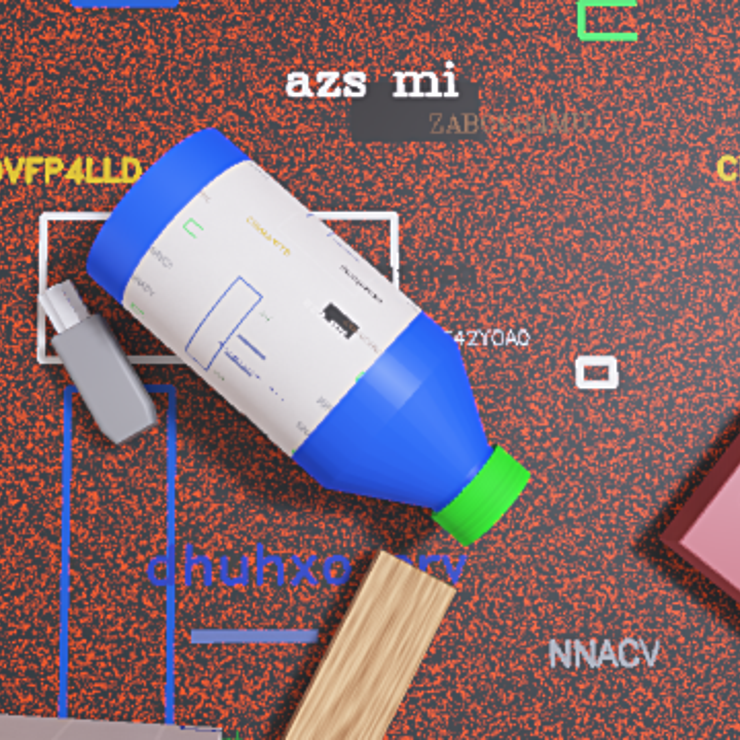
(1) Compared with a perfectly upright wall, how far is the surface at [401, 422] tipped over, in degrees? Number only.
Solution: 60
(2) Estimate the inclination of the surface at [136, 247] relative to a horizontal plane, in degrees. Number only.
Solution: 31
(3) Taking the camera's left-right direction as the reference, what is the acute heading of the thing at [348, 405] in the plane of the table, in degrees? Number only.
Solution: 42
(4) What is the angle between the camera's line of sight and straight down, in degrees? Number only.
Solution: 7
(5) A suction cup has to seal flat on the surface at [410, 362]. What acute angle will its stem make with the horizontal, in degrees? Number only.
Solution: 66
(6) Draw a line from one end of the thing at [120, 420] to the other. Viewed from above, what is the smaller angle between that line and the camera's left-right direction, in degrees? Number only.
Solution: 59
